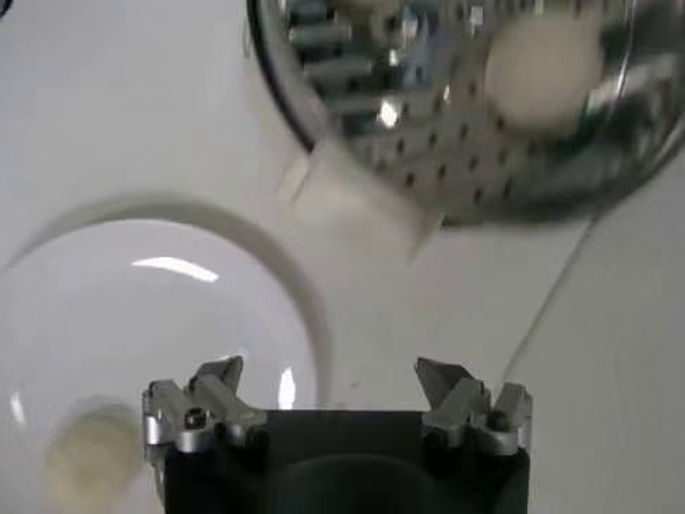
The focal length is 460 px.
the spot at <399, 84> vs the spot at <635, 306> closest:
the spot at <399, 84>
range delta the spot at <557, 422> minus the spot at <318, 59>:
24.9 centimetres
the spot at <269, 232> distance from viewpoint:
44.5 centimetres
nearer to lens (the spot at <638, 152> / the spot at <88, 206>):
the spot at <638, 152>
distance between the spot at <399, 84> and the spot at <269, 232>:
19.4 centimetres
straight-line distance the spot at <635, 306> to the spot at <557, 422>:
16.6 centimetres
